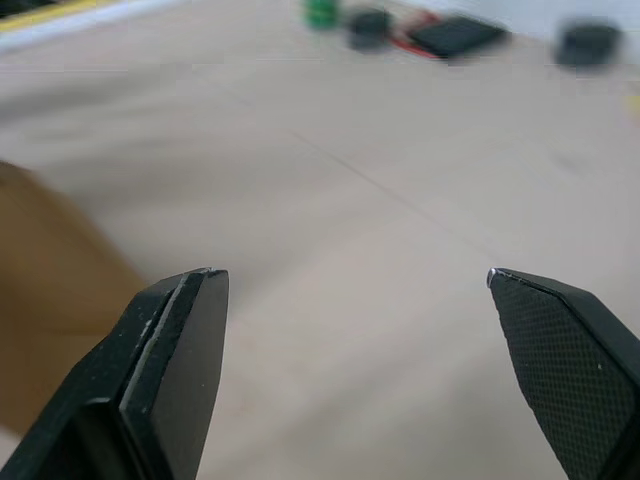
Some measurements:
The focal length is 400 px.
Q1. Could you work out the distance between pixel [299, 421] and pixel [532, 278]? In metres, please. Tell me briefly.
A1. About 0.120 m.

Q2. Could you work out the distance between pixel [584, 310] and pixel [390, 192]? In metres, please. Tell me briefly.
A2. About 0.257 m.

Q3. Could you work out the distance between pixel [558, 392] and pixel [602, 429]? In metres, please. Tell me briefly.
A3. About 0.011 m.

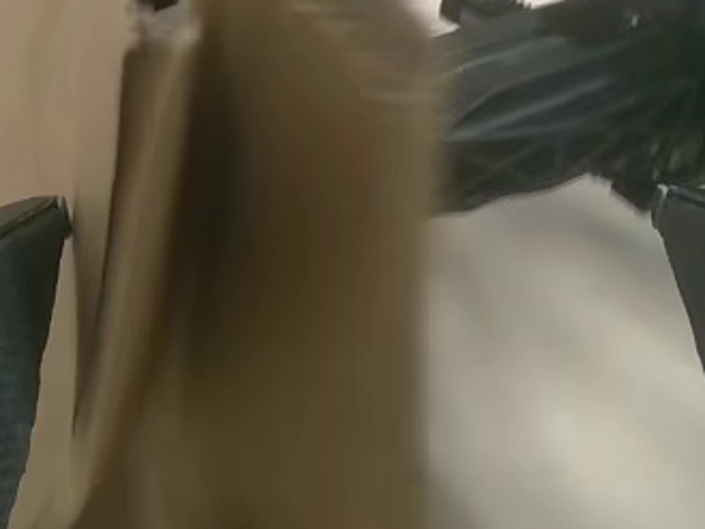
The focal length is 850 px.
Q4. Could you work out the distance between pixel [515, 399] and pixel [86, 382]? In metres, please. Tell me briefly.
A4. About 0.158 m.

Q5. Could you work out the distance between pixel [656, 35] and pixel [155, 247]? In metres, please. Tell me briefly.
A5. About 0.114 m.

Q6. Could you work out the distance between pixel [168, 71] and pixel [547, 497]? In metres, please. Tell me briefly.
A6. About 0.166 m.

